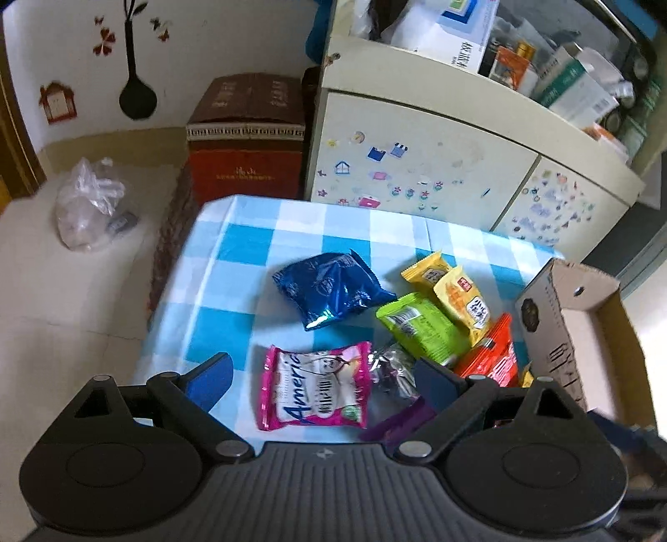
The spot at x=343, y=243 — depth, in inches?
about 13.4 in

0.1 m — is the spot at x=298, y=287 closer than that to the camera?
no

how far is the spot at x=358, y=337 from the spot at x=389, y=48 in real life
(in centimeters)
about 27.1 cm

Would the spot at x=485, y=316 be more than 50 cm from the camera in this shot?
no

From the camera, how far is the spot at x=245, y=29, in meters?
about 0.522 m

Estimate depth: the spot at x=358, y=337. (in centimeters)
about 28.0 cm

